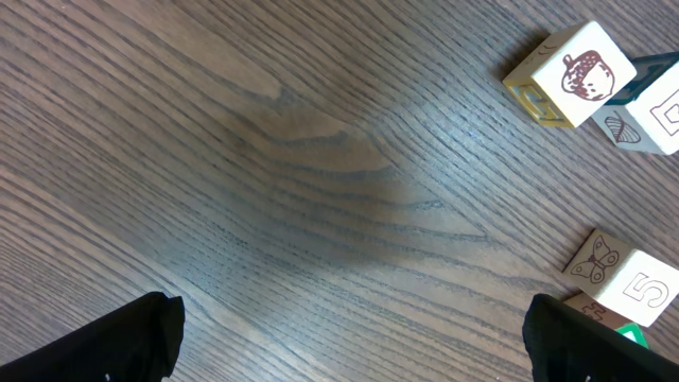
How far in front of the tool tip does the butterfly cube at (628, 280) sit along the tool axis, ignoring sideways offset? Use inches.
2.1 in more.
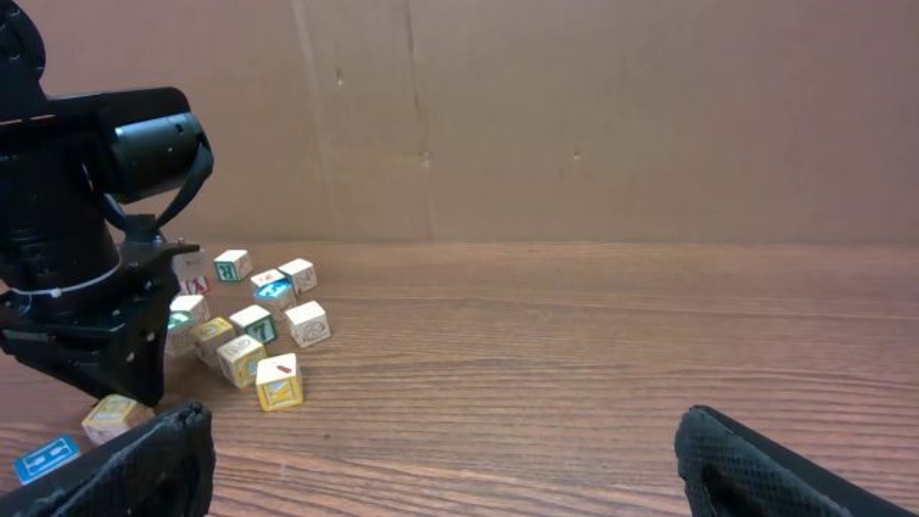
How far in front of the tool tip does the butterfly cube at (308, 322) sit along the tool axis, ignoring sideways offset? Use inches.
11.9 in more.
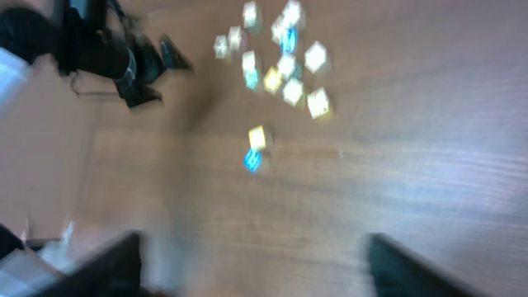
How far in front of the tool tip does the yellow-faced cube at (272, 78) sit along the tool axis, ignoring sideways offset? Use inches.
16.9 in more.
